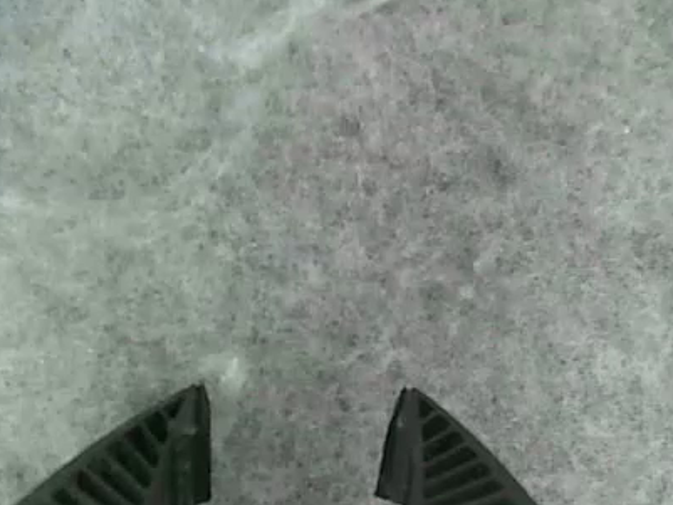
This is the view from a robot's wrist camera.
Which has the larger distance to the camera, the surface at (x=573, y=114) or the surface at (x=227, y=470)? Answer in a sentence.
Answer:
Measured from the camera, the farther of the surface at (x=573, y=114) and the surface at (x=227, y=470) is the surface at (x=573, y=114).
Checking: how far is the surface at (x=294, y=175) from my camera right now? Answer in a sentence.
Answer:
The distance between the camera and the surface at (x=294, y=175) comes out to 5 in.
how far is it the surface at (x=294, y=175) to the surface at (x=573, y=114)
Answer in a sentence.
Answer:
The real-world distance between the surface at (x=294, y=175) and the surface at (x=573, y=114) is approximately 2 in.
